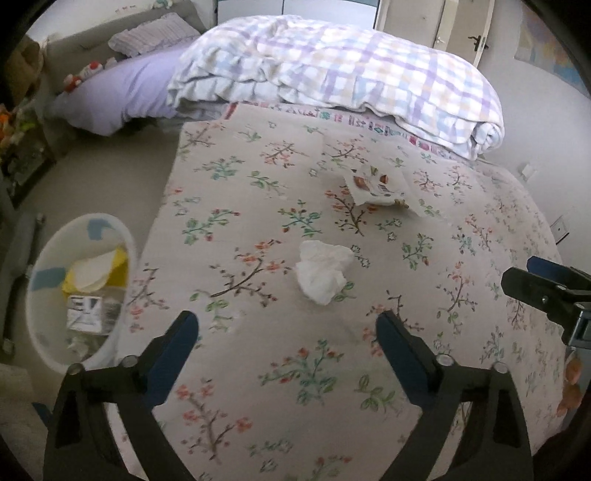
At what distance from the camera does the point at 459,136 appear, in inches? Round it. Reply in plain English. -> Relative to the camera, the point at 459,136 sits at a depth of 11 in.
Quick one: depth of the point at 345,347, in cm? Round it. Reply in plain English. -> The depth of the point at 345,347 is 15 cm.
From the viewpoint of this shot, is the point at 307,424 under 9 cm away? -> no
